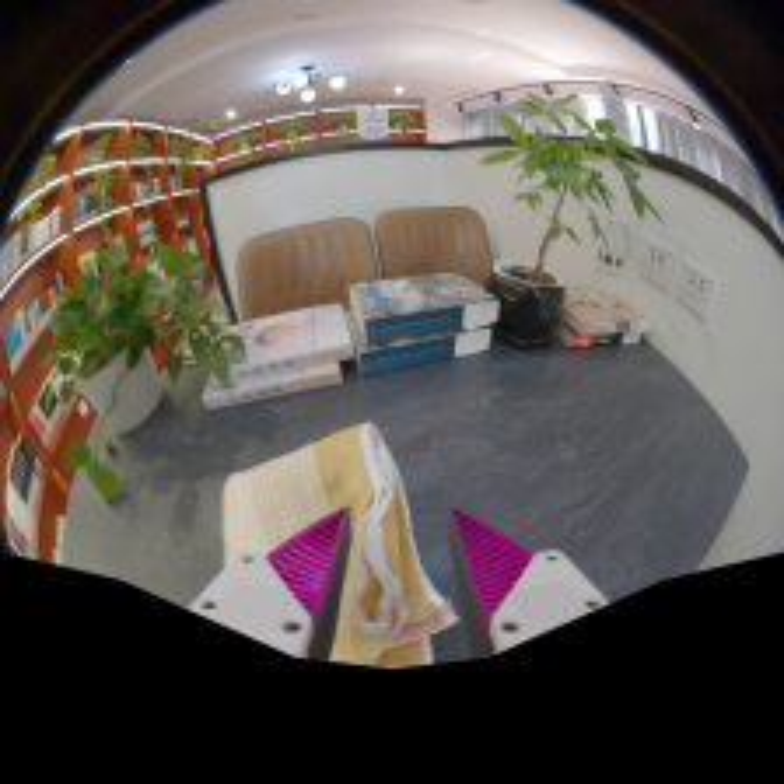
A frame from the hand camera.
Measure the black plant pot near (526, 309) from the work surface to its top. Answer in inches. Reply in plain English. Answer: As it sits, the black plant pot near (526, 309) is 4.2 inches tall.
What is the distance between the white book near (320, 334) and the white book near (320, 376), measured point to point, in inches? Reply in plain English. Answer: Measured in 3D, the distance from the white book near (320, 334) to the white book near (320, 376) is 2.8 inches.
